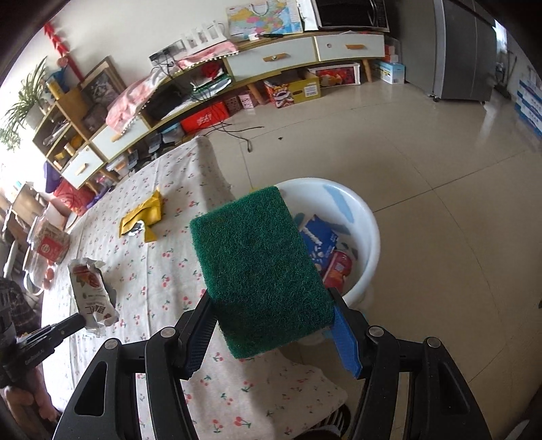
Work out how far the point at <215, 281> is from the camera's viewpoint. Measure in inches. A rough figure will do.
4 in
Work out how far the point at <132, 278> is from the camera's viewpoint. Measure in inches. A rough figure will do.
11 in
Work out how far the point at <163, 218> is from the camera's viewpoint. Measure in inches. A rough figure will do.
12 in
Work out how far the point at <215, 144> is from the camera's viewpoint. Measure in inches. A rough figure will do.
38 in
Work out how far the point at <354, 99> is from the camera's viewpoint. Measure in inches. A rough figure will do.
35 in
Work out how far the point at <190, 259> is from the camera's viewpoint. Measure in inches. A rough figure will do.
10 in
